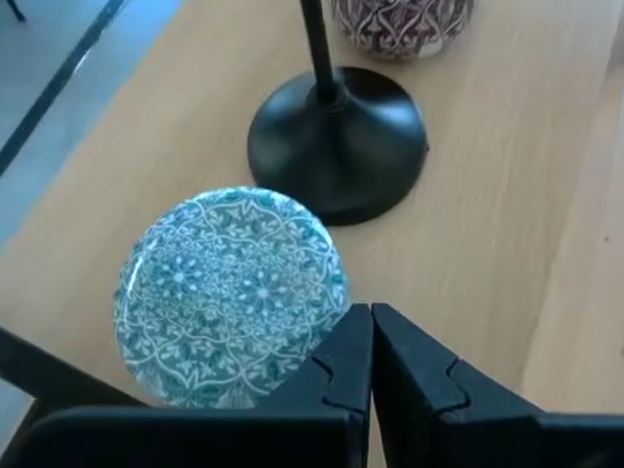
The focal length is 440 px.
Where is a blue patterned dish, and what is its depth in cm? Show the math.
Location: (231, 297)
Edge pixels: (139, 381), (308, 212)
Span in pixels = sqrt((308 - 139)**2 + (381 - 212)**2) = 239 px
True span ~ 5.9 cm
Distance from the camera = focal length * true span / span in pixels = 440 * 5.9 / 239 = 10.9 cm
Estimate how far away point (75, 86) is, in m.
1.581
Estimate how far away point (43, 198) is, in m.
0.177
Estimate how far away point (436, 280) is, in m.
0.298
